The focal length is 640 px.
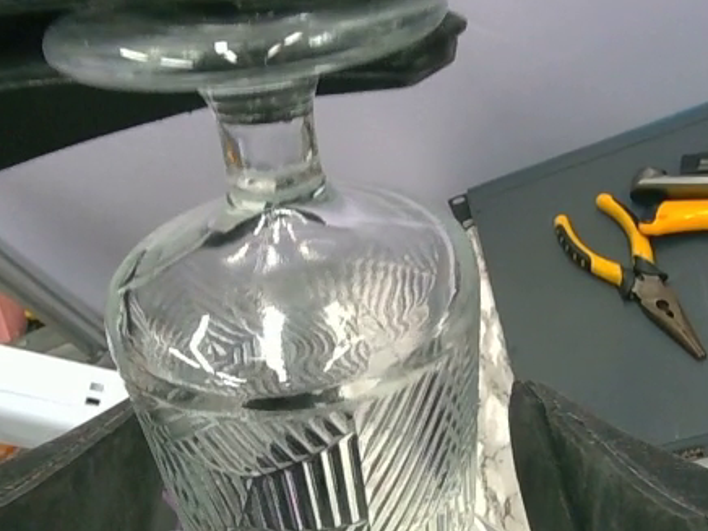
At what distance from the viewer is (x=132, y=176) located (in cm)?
63.2

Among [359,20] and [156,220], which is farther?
[156,220]

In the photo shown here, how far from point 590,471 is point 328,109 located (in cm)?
52.9

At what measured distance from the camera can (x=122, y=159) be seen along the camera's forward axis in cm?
61.9

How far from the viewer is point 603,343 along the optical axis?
1.467 feet

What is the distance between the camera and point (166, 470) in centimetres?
10.8

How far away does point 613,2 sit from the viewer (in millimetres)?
542

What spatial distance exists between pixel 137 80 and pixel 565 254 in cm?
46.3

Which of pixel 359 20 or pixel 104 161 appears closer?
pixel 359 20

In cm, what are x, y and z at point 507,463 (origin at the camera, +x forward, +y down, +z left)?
(46.6, 14.9, -11.5)

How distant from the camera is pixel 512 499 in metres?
0.45

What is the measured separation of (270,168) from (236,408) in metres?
0.04

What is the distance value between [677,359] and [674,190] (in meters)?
0.14

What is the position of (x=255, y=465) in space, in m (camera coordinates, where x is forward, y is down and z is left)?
(0.095, 0.030, 0.015)

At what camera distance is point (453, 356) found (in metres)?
0.10

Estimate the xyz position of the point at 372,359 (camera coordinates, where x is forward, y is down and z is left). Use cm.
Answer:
(9.1, 1.4, -0.3)

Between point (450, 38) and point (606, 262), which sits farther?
point (606, 262)

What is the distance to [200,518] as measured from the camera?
108mm

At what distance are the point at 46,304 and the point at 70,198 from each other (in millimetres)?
132

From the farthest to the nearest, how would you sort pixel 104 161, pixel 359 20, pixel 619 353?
pixel 104 161 > pixel 619 353 > pixel 359 20

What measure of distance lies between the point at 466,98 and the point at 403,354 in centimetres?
53.8

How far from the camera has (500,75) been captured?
581 mm

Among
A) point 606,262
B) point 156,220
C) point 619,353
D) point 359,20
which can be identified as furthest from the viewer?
point 156,220
